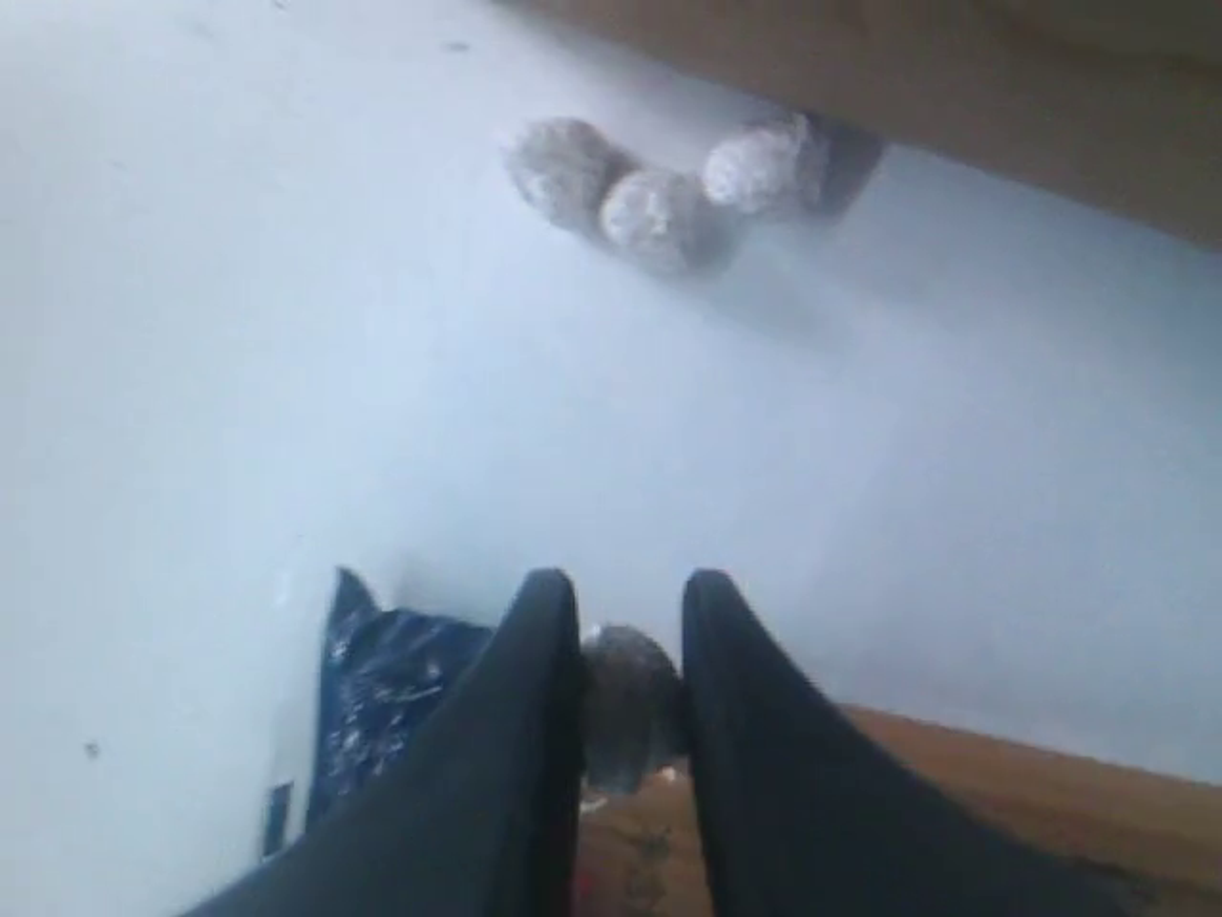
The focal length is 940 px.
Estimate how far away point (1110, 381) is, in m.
0.14
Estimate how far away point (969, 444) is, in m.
0.14
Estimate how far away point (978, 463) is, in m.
0.14
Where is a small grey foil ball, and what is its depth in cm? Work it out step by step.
Position in the image: (766, 170)
Edges: (705, 165), (825, 165)
Span in pixels = 825 - 705 = 120 px
Actual span ~ 1.9 cm
Depth = focal length * actual span / span in pixels = 940 * 1.9 / 120 = 14.9 cm
